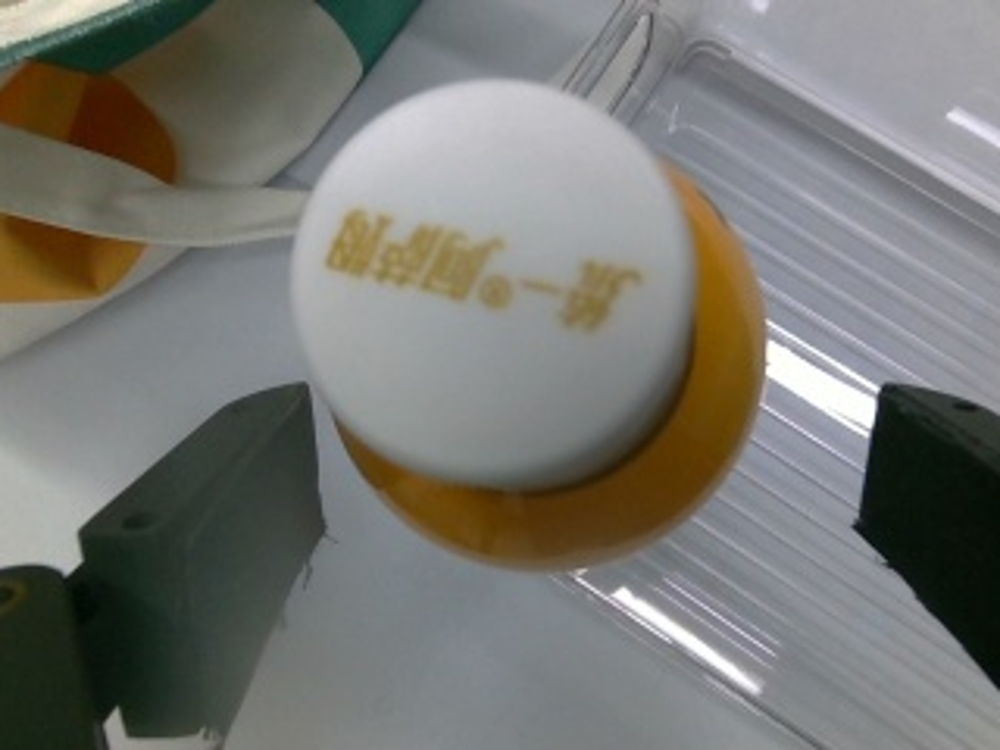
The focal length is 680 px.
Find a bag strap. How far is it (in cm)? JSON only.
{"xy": [23, 176], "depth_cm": 18.9}
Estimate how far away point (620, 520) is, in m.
0.085
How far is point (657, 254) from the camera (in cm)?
6.6
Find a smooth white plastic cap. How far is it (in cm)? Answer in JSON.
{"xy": [495, 273], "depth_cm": 6.8}
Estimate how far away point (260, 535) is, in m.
0.078
